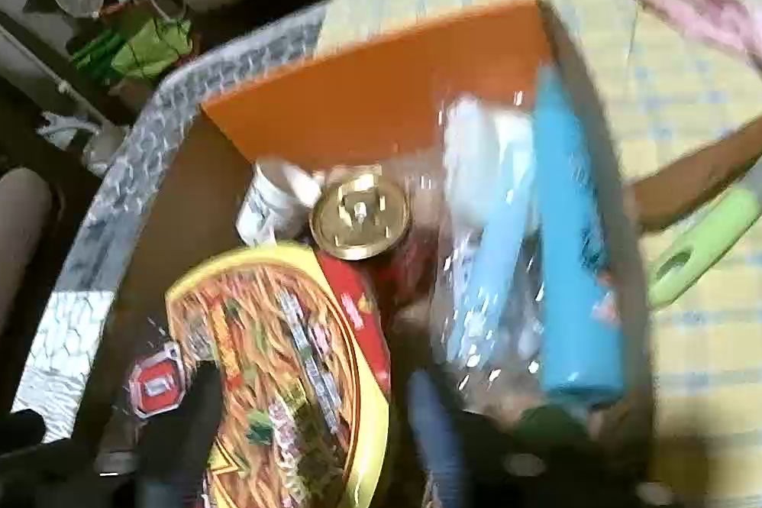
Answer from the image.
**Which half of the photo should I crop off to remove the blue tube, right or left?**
right

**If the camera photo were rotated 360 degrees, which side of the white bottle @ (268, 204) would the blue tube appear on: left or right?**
right

